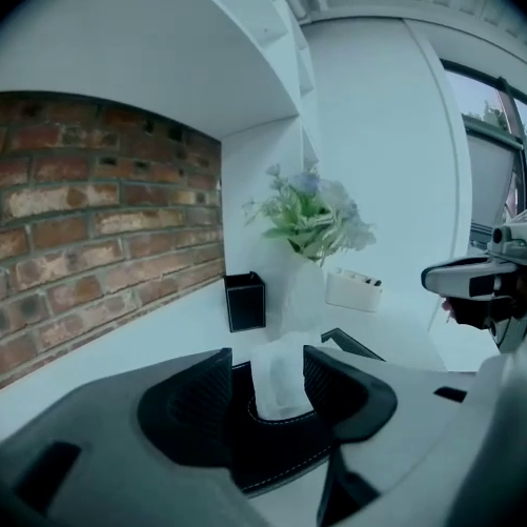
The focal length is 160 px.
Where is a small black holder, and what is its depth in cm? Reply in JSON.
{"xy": [244, 301], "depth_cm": 34.9}
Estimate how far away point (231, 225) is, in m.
0.42
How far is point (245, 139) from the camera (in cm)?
33.5
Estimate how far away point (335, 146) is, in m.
0.59
